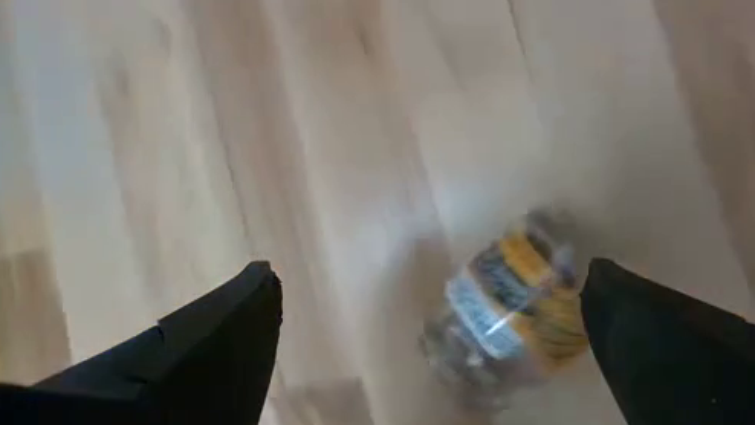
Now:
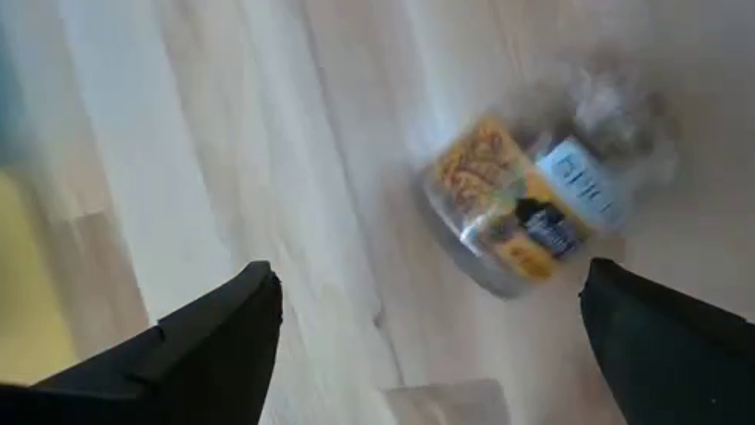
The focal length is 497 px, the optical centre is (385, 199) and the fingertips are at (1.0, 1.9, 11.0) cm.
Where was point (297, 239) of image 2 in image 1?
[201, 268]
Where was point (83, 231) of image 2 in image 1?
[19, 265]
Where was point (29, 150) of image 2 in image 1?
out of view
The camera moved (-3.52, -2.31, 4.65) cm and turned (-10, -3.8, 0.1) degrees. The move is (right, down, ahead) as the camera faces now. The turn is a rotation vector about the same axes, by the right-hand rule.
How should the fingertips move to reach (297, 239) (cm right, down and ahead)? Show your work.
In image 1: (201, 268)
Lens distortion: small
Corrected for the turn = (201, 268) rotated by (10, 3.8, -0.1) degrees = (239, 181)
Disparity in x = 239 - 297 = -58 px
Pixels from centre = 239 - 385 = -146 px
Depth = (focal length * move right - pixels from centre * move ahead) / disparity = (497 * (-3.52) - (-146) * 4.65) / (-58) = (-1749.44 - (-678.9)) / (-58) = -1070.54 / (-58) = 18.5 cm
Right of the camera = (x - centre x) * depth / focal length = (297 - 385) * 18.5 / 497 = -3.3 cm
Down from the camera = (y - centre y) * depth / focal length = (239 - 199) * 18.5 / 497 = 1.5 cm
From the fingertips = (right, down, depth) - fingertips = (-3.3, 1.5, 18.5) - (1.0, 1.9, 11.0) = (-4.3, -0.4, 7.5) cm
Between the fingers? no
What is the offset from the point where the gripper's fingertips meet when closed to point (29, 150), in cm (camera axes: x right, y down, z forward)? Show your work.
In image 1: out of view, so can't triangulate
Depth by eye: about 21.3 cm
Right of the camera = (x - centre x) * depth / focal length = (29 - 385) * 21.3 / 497 = -15.3 cm
Down from the camera = (y - centre y) * depth / focal length = (150 - 199) * 21.3 / 497 = -2.1 cm
From the fingertips = (right, down, depth) - fingertips = (-15.3, -2.1, 21.3) - (1.0, 1.9, 11.0) = (-16.3, -4.0, 10.3) cm
Between the fingers? no
